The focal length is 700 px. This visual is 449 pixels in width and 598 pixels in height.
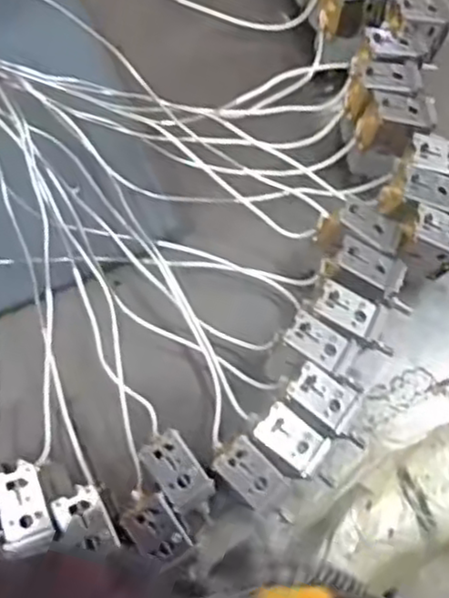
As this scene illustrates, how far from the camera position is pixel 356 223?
39.7cm

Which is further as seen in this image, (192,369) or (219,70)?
(219,70)

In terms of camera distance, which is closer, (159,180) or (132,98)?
(132,98)

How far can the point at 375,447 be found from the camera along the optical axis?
397 millimetres

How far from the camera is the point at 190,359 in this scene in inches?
17.02

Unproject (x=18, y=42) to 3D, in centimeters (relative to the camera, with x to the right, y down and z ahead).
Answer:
(-14.8, -18.4, 53.7)

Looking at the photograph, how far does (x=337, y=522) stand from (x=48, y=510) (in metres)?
0.157

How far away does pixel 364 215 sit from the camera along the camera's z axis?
15.85 inches

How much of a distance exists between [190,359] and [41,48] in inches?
10.64

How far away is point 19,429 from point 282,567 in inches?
7.80

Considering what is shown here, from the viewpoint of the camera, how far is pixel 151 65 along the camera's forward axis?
1.793 feet

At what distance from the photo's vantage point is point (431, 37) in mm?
465

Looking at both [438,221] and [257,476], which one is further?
[438,221]

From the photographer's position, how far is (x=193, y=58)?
1.803ft

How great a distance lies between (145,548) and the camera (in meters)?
0.326

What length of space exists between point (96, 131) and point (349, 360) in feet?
0.741

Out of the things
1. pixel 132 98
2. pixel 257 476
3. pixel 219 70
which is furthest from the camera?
pixel 219 70

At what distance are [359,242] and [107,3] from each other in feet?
0.982

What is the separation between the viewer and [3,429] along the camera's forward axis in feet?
1.296

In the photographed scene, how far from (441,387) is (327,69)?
9.20 inches

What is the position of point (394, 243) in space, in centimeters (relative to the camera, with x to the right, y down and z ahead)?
(9.7, -3.1, 39.7)

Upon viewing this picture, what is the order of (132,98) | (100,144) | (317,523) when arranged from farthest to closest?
(100,144), (132,98), (317,523)

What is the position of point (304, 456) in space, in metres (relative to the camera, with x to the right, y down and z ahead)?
(0.041, 0.081, 0.353)
